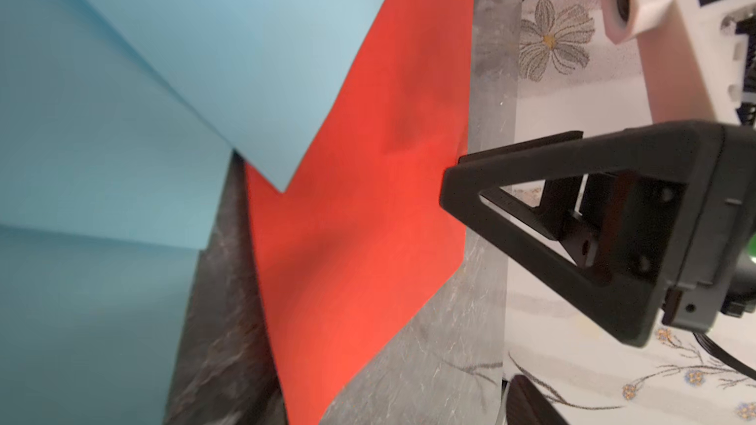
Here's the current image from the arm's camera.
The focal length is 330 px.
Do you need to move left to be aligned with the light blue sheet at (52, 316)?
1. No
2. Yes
2. Yes
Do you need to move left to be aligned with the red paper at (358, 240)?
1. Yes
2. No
1. Yes
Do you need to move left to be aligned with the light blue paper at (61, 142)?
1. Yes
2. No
1. Yes
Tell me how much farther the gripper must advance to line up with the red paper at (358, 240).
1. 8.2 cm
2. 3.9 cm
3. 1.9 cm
2. 3.9 cm
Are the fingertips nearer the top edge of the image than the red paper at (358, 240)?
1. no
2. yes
1. no
